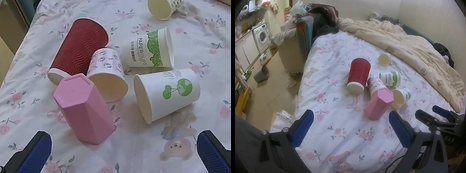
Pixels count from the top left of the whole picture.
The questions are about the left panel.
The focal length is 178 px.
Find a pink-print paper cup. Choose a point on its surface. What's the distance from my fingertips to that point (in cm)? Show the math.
Where the fingertips would meet: at (125, 130), depth ≈ 12.9 cm
Pink-print paper cup: at (107, 69), depth ≈ 25.9 cm
Forward = object depth - fingertip depth = 25.9 - 12.9 = 13.0 cm
Right of the fingertips ≈ -2.6 cm
Down from the fingertips ≈ -5.5 cm
Straight-line distance = √(forward² + right² + down²) = √(13.0² + (-2.6)² + (-5.5)²) = 14.4 cm
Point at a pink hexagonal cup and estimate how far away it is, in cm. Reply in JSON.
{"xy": [85, 108], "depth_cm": 19.7}
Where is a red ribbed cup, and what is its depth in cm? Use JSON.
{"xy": [79, 52], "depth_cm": 30.5}
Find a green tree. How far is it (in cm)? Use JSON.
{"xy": [168, 92], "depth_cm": 22.2}
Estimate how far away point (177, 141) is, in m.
0.23
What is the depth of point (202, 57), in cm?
32.2
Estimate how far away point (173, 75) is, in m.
0.23
